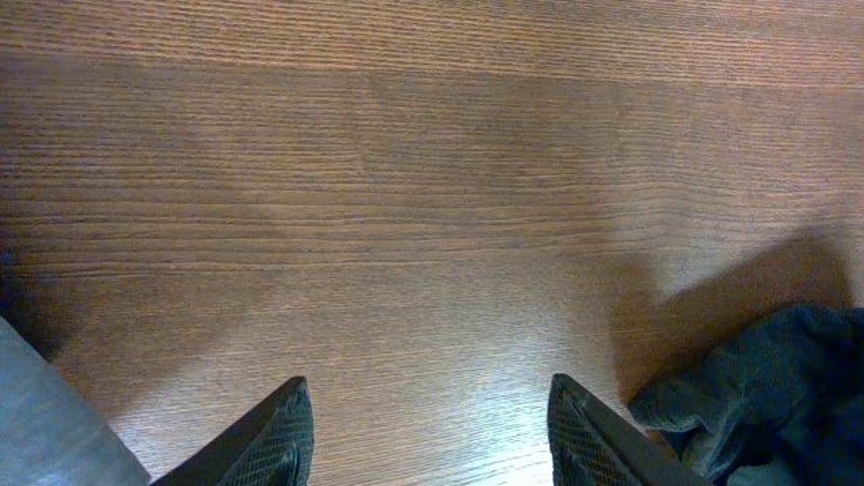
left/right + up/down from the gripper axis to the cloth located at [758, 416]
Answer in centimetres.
The gripper should go 21.9 centimetres right and 16.1 centimetres down.
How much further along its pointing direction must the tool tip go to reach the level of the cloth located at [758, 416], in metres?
Around 0.141 metres to go.
